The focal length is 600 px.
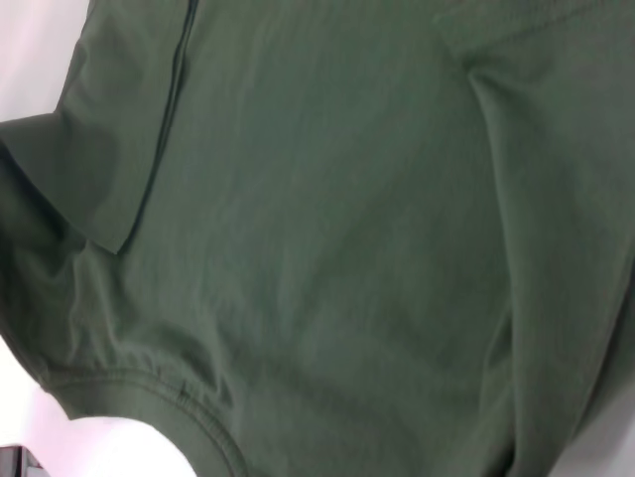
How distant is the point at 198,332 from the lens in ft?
1.055

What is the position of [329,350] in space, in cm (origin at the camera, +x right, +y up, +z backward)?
(0.3, -4.8, -26.5)

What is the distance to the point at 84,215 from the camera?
1.324ft

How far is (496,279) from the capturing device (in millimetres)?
225

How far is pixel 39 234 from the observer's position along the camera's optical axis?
0.426 metres

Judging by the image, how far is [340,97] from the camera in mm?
293

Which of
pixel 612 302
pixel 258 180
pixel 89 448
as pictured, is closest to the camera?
pixel 612 302

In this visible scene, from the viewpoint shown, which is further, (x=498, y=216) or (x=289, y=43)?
(x=289, y=43)

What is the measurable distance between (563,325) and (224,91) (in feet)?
0.746

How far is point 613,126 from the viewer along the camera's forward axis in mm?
206

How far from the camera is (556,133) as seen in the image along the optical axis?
22.4cm

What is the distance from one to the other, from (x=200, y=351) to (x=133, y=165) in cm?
13.7

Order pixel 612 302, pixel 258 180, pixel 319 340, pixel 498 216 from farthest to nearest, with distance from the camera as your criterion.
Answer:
pixel 258 180
pixel 319 340
pixel 498 216
pixel 612 302

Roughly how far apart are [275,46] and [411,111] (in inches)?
3.97

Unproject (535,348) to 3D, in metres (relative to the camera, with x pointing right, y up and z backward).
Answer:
(0.073, -0.037, -0.210)

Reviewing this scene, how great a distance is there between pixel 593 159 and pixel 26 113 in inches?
17.91

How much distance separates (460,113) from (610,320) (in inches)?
4.00

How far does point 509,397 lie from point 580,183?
7.9cm

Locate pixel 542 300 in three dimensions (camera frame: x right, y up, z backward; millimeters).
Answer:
(76, -21, -211)

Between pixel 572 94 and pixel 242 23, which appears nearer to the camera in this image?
pixel 572 94

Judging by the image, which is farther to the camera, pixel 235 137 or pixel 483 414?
pixel 235 137

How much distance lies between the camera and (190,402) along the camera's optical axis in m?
0.314

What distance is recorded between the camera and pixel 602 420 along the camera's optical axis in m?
0.198
